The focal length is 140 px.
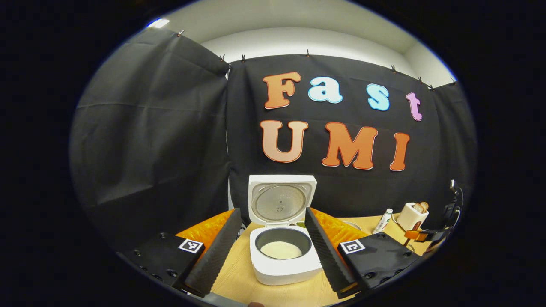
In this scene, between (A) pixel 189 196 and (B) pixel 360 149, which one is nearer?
(A) pixel 189 196

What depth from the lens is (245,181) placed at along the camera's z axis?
1.07 meters

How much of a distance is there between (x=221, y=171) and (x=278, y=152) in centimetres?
45.0

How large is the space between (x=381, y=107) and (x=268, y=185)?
943 mm

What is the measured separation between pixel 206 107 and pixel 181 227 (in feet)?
2.81

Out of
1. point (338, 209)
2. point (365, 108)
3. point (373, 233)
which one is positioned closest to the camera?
point (373, 233)

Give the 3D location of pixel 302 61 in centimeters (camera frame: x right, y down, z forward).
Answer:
(23.0, -79.9, 81.1)

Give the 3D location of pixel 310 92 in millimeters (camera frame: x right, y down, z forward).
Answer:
(255, -476, 827)

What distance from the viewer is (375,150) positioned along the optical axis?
72.4 cm

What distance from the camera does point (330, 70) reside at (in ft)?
2.50

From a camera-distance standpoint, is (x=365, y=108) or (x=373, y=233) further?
(x=365, y=108)

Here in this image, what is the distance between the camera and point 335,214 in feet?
2.74

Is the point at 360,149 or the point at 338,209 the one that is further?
the point at 338,209

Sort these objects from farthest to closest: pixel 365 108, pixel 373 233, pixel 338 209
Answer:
pixel 338 209, pixel 365 108, pixel 373 233

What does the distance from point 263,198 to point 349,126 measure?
720 mm

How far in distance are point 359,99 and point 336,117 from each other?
0.23 metres

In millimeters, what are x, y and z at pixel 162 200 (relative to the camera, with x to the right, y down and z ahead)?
(-526, 252, 456)

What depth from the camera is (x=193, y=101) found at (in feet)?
2.19

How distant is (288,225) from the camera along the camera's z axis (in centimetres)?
50.4

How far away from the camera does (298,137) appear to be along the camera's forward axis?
87.8 centimetres

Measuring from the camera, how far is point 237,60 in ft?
3.07

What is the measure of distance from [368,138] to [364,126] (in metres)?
0.09

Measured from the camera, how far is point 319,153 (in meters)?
0.85
